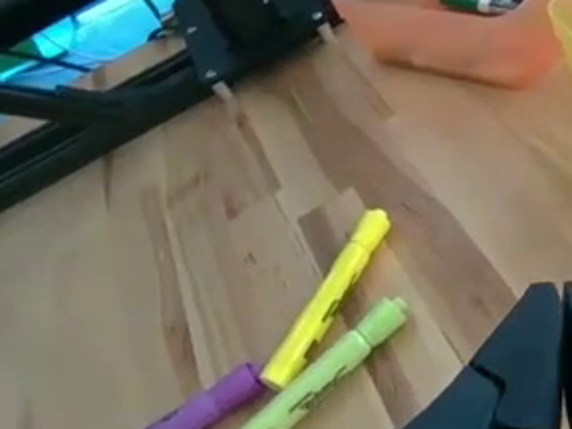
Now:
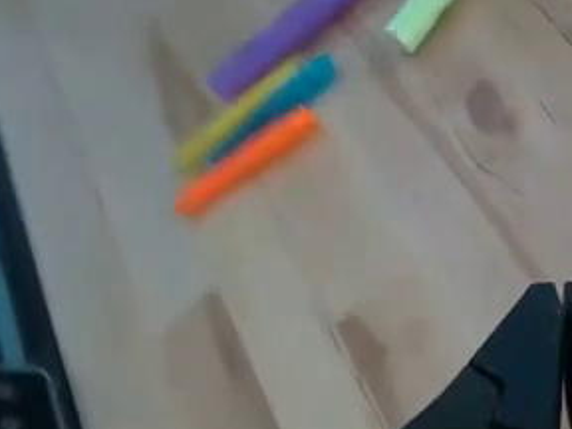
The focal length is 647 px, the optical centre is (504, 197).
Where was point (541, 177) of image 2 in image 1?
out of view
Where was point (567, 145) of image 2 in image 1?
out of view
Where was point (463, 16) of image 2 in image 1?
out of view
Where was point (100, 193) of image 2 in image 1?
out of view
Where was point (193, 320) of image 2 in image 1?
out of view
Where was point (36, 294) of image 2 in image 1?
out of view
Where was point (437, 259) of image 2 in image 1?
out of view
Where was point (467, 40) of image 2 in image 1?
out of view
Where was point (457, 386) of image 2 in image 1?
on the gripper
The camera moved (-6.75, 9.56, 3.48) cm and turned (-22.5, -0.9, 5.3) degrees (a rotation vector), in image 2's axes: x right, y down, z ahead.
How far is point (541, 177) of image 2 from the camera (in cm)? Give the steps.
Same point in image 1: out of view, so can't triangulate
Depth ≈ 27.1 cm
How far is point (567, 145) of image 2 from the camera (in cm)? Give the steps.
Same point in image 1: out of view, so can't triangulate
Depth ≈ 27.1 cm
